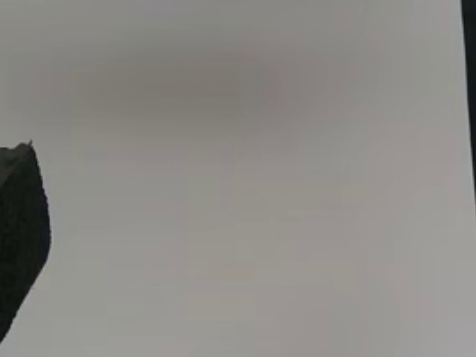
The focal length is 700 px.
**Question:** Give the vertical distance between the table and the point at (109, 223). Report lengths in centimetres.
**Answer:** 0.0 centimetres

